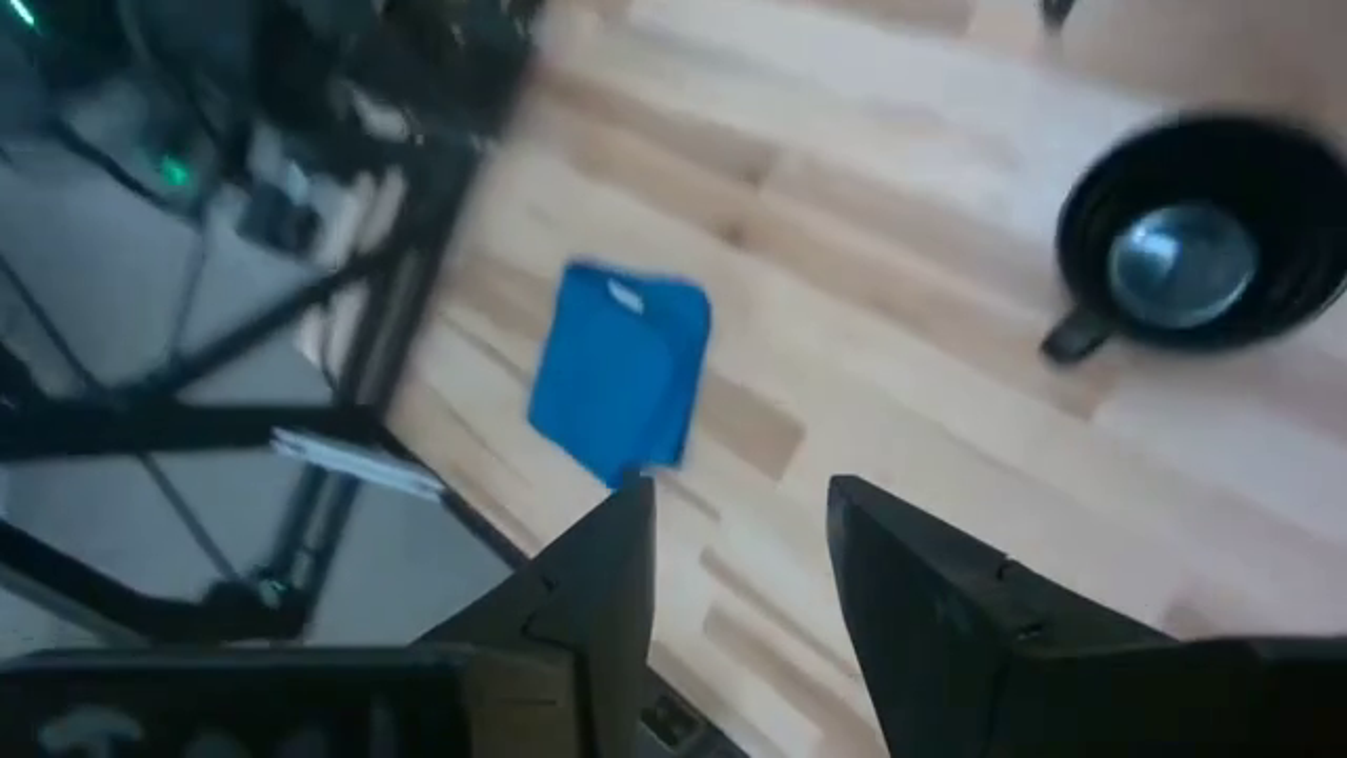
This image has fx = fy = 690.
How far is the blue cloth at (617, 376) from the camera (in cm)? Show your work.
Physical size ~ 16.3 cm
Edge pixels: (596, 475), (639, 277)
Size in the image = sqrt((639 - 596)**2 + (475 - 277)**2) = 203 px
Distance from the camera = focal length * physical size / size in the image = 690 * 16.3 / 203 = 55.4 cm
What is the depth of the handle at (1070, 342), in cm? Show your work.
Physical size ~ 3.2 cm
Edge pixels: (1053, 360), (1098, 316)
Size in the image = sqrt((1098 - 1053)**2 + (360 - 316)**2) = 63 px
Distance from the camera = focal length * physical size / size in the image = 690 * 3.2 / 63 = 35.0 cm
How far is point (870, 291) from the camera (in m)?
0.46
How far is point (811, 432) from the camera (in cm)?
47.9
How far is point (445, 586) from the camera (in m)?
0.66
